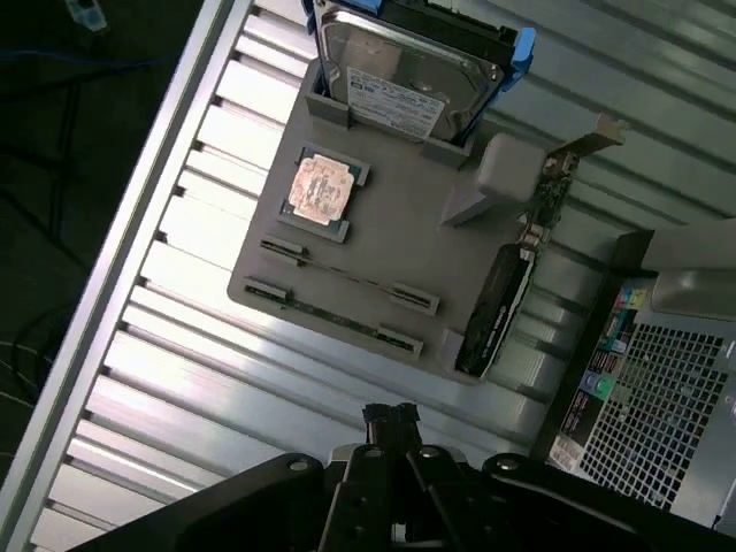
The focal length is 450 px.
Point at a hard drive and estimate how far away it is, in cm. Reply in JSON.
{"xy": [397, 99], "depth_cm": 28.1}
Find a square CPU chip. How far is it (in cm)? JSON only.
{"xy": [321, 186], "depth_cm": 34.5}
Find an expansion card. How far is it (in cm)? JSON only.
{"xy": [495, 306], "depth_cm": 29.4}
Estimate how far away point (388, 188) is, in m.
0.36
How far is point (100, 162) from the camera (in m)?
1.16
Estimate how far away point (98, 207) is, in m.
1.16
